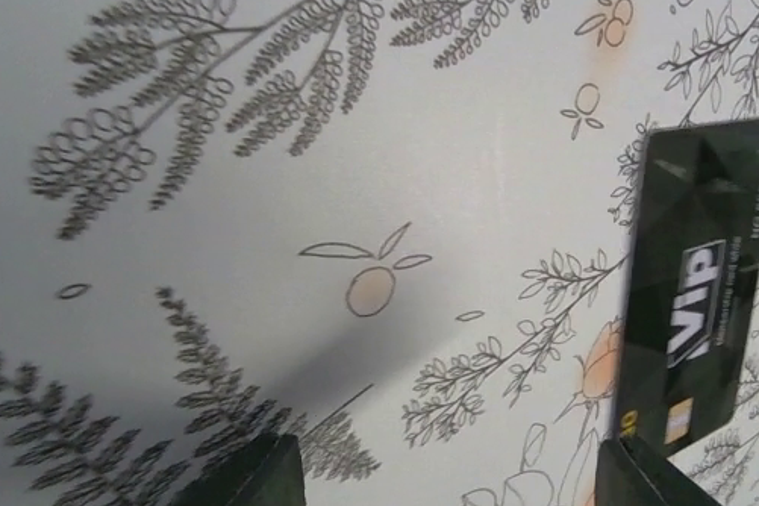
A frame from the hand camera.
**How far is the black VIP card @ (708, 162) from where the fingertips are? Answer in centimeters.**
8.9

